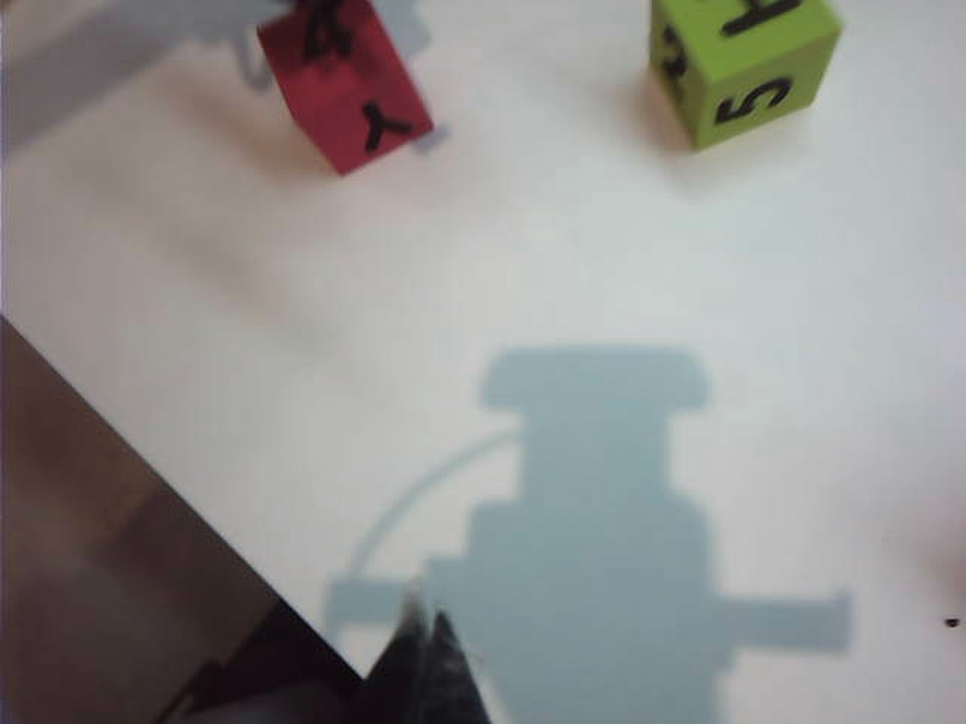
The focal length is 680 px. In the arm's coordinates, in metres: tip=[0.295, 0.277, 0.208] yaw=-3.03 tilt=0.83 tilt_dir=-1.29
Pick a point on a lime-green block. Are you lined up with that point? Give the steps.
Lime-green block: pixel (740, 64)
Going straight down, the gripper lands at: (554, 579)
Error right in the image ≈ 0.072 m
Error up in the image ≈ 0.178 m
Image right, in the arm's axes = (cos(yaw), sin(yaw)) = (cos(-3.03), sin(-3.03)) = (-0.994, -0.111)
Image up, in the arm's axes = (-sin(yaw), cos(yaw)) = (0.111, -0.994)
Move = error right × image right + error up × image up = 0.072 × (-0.994, -0.111) + 0.178 × (0.111, -0.994) = (-0.052, -0.185) m
Target = tip + move = (0.295, 0.277) + (-0.052, -0.185) = (0.243, 0.092) m
Distance to move = √((-0.052)² + (-0.185)²) = 0.192 m
Lined up (within 0.02 m)? 0.192 ≥ 0.02, so no
